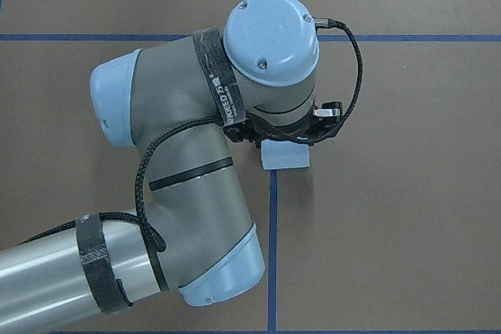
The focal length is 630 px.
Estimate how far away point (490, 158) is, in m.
0.841
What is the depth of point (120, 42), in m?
0.897
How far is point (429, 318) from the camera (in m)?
0.765
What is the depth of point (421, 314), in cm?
76.8
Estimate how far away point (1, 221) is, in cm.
79.8
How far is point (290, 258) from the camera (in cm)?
78.9
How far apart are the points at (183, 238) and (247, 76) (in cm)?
14.1
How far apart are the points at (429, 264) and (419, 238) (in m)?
0.034
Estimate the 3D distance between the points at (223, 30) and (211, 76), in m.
0.040
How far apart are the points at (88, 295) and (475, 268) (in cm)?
49.3
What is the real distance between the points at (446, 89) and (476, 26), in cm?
11.1
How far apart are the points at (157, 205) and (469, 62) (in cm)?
53.7
